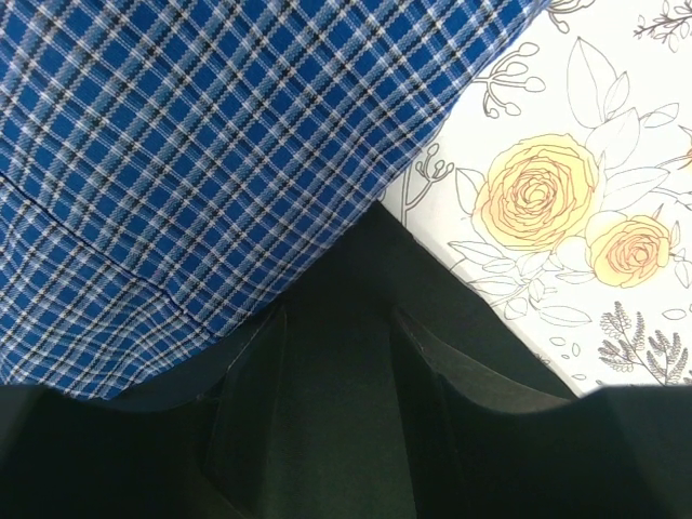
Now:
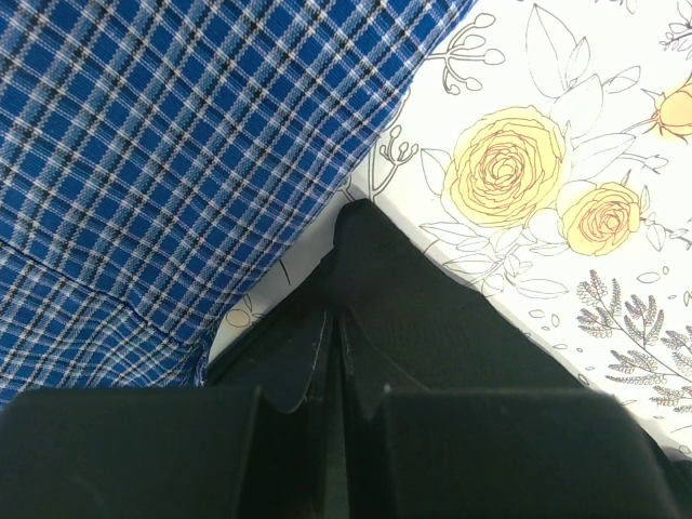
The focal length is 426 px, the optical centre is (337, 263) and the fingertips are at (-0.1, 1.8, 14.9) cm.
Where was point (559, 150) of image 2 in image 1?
[592, 180]
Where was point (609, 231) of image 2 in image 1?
[637, 264]
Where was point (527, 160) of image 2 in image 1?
[559, 187]
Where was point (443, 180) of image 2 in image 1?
[475, 200]
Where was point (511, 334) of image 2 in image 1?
[530, 360]
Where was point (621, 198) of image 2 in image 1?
[651, 231]
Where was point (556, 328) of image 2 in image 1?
[576, 357]
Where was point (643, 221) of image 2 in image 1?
[673, 256]
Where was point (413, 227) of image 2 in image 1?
[441, 244]
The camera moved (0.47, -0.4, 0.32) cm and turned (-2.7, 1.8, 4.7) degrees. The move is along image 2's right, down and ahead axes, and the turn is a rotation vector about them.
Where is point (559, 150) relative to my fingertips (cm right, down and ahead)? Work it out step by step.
In image 1: (592, 180)
Lens distortion: small
With the camera's turn undone = (592, 180) rotated by (2.7, -1.8, -4.7) degrees = (569, 141)
Parallax in x = 569 - 559 = 10 px
Pixels from centre = 569 - 337 = 232 px
Depth = (focal length · move right - pixels from centre · move ahead) / parallax = (426 · 0.47 - 232 · 0.32) / 10 = (200.22 - 74.24) / 10 = 125.98 / 10 = 12.6 cm
Right of the camera = (x - centre x) · depth / focal length = (559 - 337) · 12.6 / 426 = 6.6 cm
Down from the camera = (y - centre y) · depth / focal length = (150 - 263) · 12.6 / 426 = -3.3 cm
From the fingertips = (right, down, depth) - fingertips = (6.6, -3.3, 12.6) - (-0.1, 1.8, 14.9) = (6.7, -5.1, -2.3) cm
If I closed now, would that point be between the fingertips? no
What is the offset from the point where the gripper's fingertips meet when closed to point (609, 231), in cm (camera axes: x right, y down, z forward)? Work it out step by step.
In image 1: (637, 264)
Lens distortion: small, but the shift is too small to rely on once the turn is undone
Depth ≈ 14.4 cm
Right of the camera = (x - centre x) · depth / focal length = (609 - 337) · 14.4 / 426 = 9.2 cm
Down from the camera = (y - centre y) · depth / focal length = (231 - 263) · 14.4 / 426 = -1.1 cm
From the fingertips = (right, down, depth) - fingertips = (9.2, -1.1, 14.4) - (-0.1, 1.8, 14.9) = (9.3, -2.9, -0.5) cm
If I closed now, would that point be between the fingertips? no
